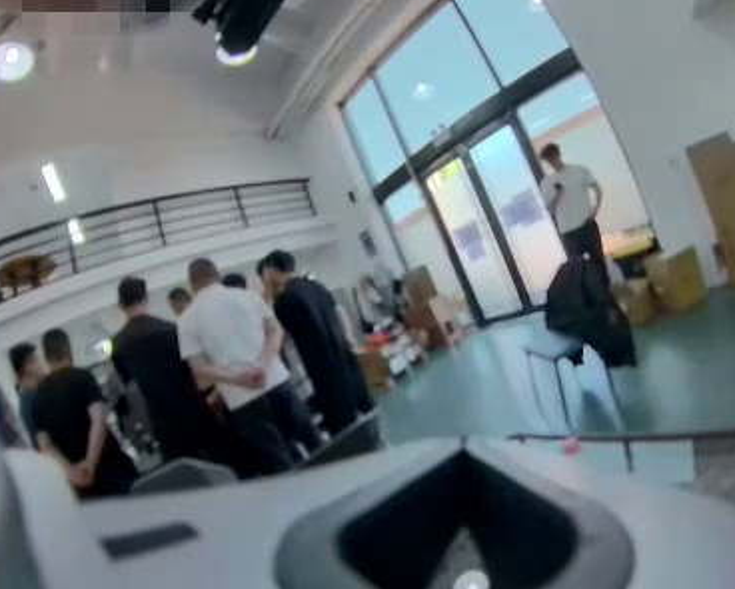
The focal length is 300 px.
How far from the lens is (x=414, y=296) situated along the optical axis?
434.3cm

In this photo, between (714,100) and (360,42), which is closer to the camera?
(714,100)

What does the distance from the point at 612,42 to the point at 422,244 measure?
3.365 m

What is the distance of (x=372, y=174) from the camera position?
4.699 meters

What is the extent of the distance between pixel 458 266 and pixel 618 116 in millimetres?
2603

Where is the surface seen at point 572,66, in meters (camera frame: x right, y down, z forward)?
(1.859, -2.337, 2.087)

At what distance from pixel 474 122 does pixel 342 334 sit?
9.532 feet

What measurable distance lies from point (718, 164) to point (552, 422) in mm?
2343

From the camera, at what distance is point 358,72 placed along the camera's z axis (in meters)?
4.130

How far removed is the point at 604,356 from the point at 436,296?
8.899 ft

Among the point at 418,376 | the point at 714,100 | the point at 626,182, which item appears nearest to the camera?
the point at 714,100

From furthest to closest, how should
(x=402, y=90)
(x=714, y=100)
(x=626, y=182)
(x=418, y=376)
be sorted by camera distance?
(x=402, y=90) → (x=418, y=376) → (x=626, y=182) → (x=714, y=100)

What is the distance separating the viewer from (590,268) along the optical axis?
125.8 centimetres

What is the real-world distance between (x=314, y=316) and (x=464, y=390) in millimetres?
1382

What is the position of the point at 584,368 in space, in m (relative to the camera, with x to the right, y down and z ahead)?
(1.436, 0.522, 1.647)

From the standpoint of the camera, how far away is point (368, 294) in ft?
14.833

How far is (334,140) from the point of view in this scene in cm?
473.2

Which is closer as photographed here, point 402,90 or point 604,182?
point 604,182

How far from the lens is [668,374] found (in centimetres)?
107.5

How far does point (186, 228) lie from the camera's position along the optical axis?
429.9 centimetres

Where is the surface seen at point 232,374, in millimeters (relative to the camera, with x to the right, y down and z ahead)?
(-677, 385, 1497)

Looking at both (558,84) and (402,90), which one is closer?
(558,84)

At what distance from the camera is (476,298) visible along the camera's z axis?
3870mm
